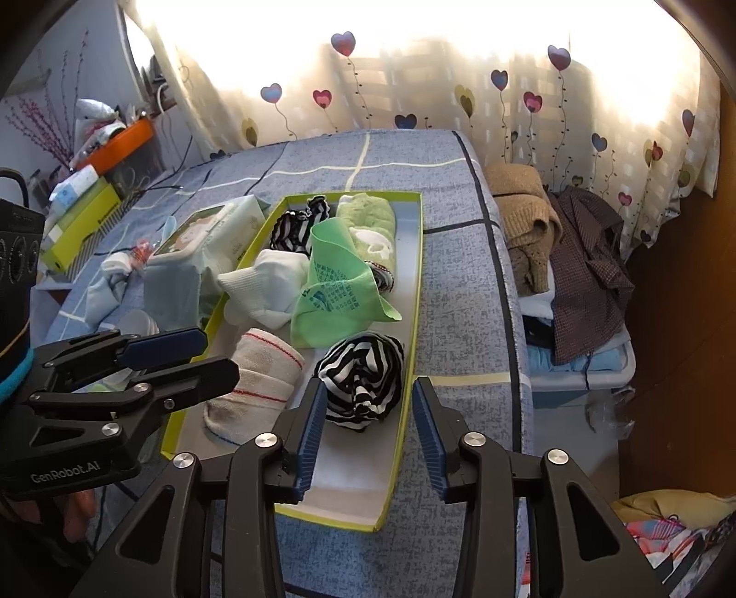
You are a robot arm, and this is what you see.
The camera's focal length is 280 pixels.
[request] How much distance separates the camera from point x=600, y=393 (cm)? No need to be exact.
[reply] approx. 72cm
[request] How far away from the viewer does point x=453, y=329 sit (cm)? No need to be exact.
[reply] approx. 20cm
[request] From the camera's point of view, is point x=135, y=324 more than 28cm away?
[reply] no
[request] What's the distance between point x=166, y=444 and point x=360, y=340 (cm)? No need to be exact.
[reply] approx. 16cm
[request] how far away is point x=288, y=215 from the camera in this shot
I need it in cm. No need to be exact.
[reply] approx. 26cm
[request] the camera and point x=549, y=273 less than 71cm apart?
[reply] yes
